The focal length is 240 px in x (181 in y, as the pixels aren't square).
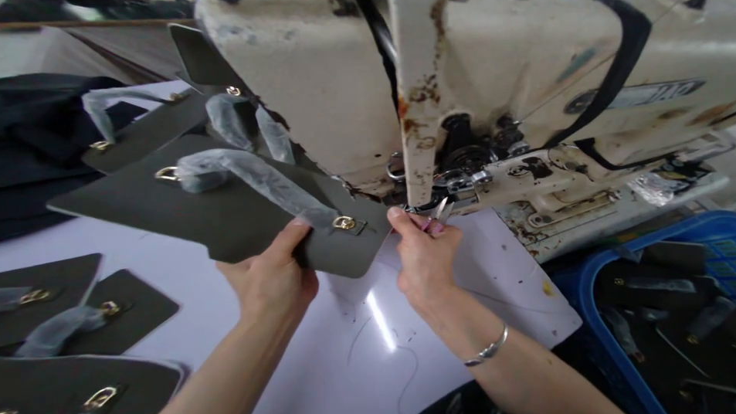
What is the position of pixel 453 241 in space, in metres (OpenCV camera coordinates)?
(0.087, 0.050, 0.254)

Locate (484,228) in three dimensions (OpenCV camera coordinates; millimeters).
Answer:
(191, 54, 390)

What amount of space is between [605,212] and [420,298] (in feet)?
1.393

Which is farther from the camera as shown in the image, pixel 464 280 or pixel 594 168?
pixel 464 280

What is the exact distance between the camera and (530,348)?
216mm

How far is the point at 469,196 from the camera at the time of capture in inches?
11.30

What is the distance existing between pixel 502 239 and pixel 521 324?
0.521 feet

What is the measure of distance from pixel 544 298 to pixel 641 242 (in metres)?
0.226

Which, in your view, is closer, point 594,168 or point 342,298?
point 594,168

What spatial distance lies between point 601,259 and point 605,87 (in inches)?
15.63

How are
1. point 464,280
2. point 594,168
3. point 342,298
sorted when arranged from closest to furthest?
1. point 594,168
2. point 464,280
3. point 342,298

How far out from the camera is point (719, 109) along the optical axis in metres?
0.106

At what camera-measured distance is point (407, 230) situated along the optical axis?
25.5 cm

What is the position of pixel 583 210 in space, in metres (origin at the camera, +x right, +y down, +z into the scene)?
(0.394, 0.019, 0.359)

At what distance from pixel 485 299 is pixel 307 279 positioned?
251 millimetres

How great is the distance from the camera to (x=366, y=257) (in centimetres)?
28.0

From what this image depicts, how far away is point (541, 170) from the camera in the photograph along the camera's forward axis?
0.278 meters

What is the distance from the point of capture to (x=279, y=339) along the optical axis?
11.06 inches

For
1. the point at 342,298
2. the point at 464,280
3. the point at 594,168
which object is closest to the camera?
the point at 594,168

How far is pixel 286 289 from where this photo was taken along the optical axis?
0.267 metres

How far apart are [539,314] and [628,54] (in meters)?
0.425

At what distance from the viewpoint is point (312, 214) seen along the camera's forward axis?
0.282 m
